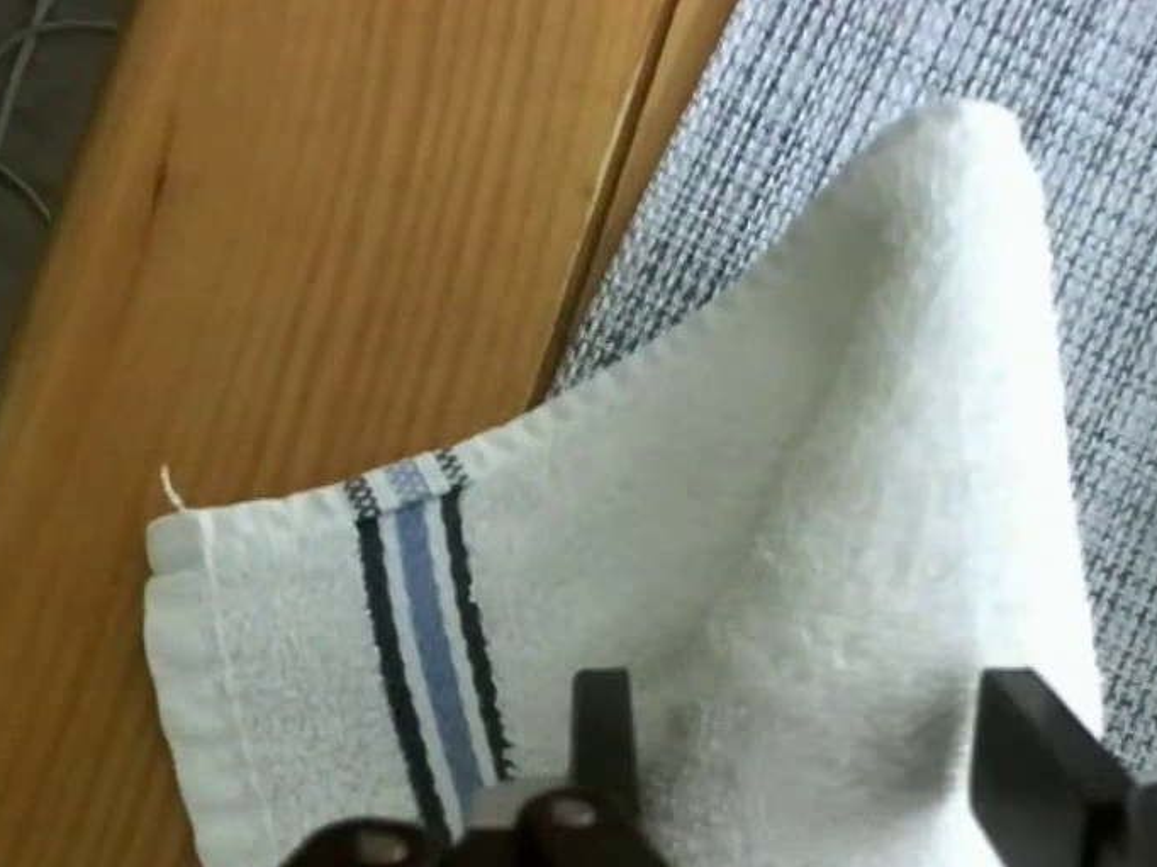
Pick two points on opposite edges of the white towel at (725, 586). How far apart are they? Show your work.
True span ~ 14.4 cm
Endpoints: (150, 654), (1078, 546)
Apparent span = sqrt((1078 - 150)**2 + (654 - 546)**2) = 934 px
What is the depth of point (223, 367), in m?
0.206
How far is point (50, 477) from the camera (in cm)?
20.3
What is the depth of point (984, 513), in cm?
16.7
